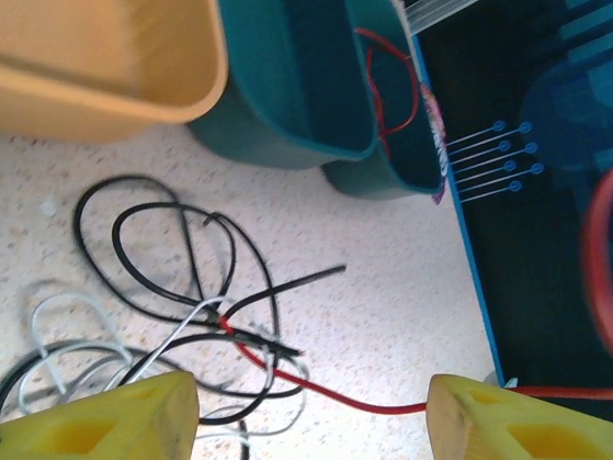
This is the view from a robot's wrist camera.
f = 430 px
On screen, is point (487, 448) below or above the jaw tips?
Below

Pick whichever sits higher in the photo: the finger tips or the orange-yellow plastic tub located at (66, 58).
The orange-yellow plastic tub located at (66, 58)

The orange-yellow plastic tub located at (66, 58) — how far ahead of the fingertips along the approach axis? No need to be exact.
0.17 m

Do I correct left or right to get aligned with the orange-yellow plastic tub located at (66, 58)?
Left

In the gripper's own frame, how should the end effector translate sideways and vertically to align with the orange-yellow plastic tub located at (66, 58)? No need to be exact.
Left 0.13 m / up 0.06 m

